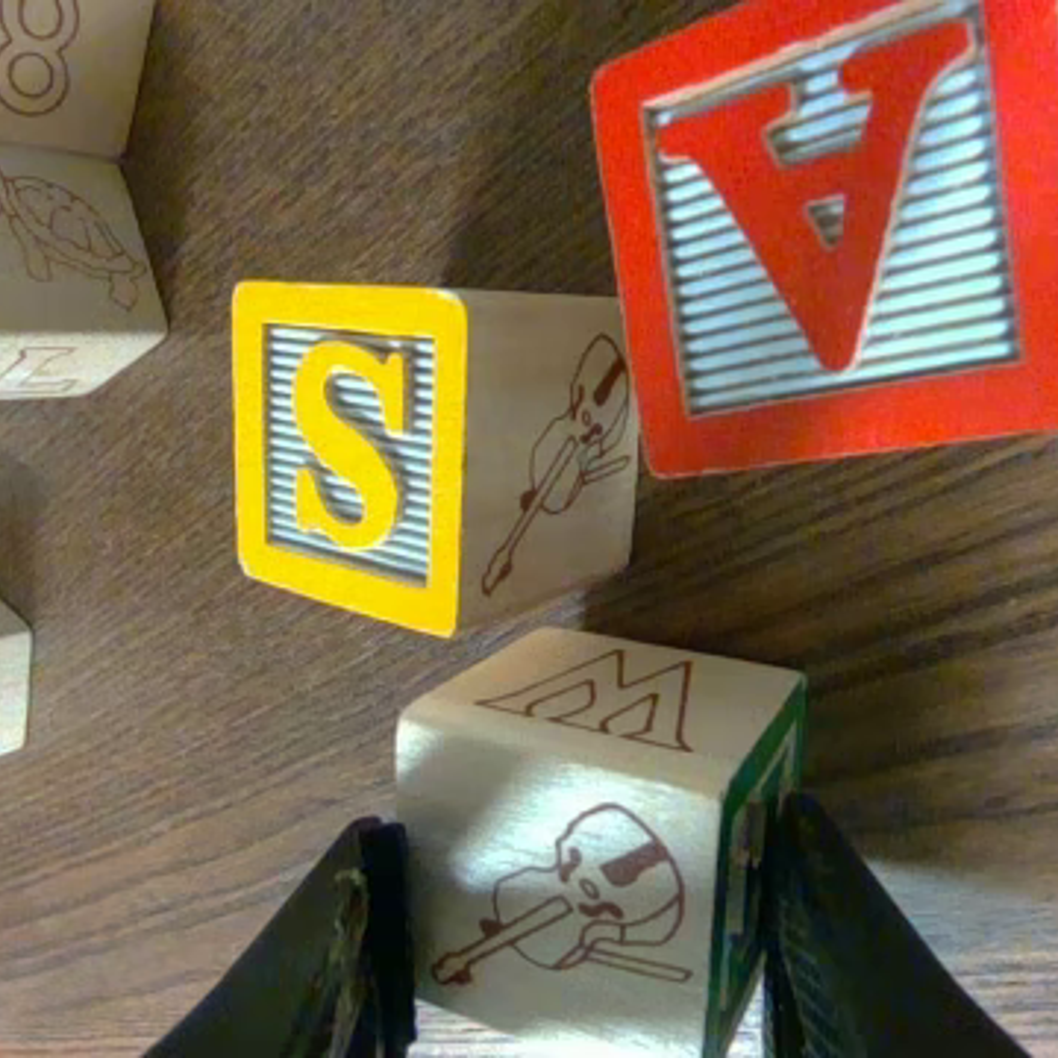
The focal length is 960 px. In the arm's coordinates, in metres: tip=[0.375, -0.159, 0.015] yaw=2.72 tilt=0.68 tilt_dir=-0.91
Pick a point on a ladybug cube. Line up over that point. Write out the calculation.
Ladybug cube: pixel (4, 265)
Where the gripper would land: (553, 868)
Error right in the picture ~ -0.092 m
Error up in the picture ~ 0.063 m
Picture right, in the arm's axes = (cos(yaw), sin(yaw)) = (cos(2.72), sin(2.72)) = (-0.912, 0.409)
Picture up, in the arm's axes = (-sin(yaw), cos(yaw)) = (-0.409, -0.912)
Move = error right * picture right + error up * picture up = -0.092 * (-0.912, 0.409) + 0.063 * (-0.409, -0.912) = (0.058, -0.095) m
New position = tip + move = (0.375, -0.159) + (0.058, -0.095) = (0.433, -0.254) m
Distance to move = sqrt(0.058**2 + (-0.095)**2) = 0.111 m
Lined up already (within 0.02 m)? 0.111 >= 0.02, so no
